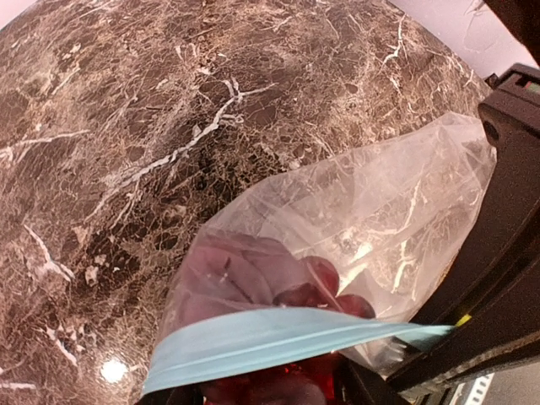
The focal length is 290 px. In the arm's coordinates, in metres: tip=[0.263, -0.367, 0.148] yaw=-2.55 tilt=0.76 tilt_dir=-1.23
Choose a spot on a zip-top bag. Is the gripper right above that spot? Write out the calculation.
Zip-top bag: at (380, 203)
Spot straight below the gripper: (230, 323)
Offset right in the picture: about 0.147 m
Offset up in the picture: about 0.105 m
Picture right, in the arm's axes = (cos(yaw), sin(yaw)) = (cos(-2.55), sin(-2.55)) = (-0.830, -0.558)
Picture up, in the arm's axes = (-sin(yaw), cos(yaw)) = (0.558, -0.830)
Move = offset right * picture right + offset up * picture up = 0.147 * (-0.830, -0.558) + 0.105 * (0.558, -0.830) = (-0.063, -0.169) m
Target = tip + move = (0.263, -0.367) + (-0.063, -0.169) = (0.200, -0.536) m
Length of the move = sqrt((-0.063)^2 + (-0.169)^2) = 0.180 m
Lined up (within 0.02 m)? 0.180 >= 0.02, so no
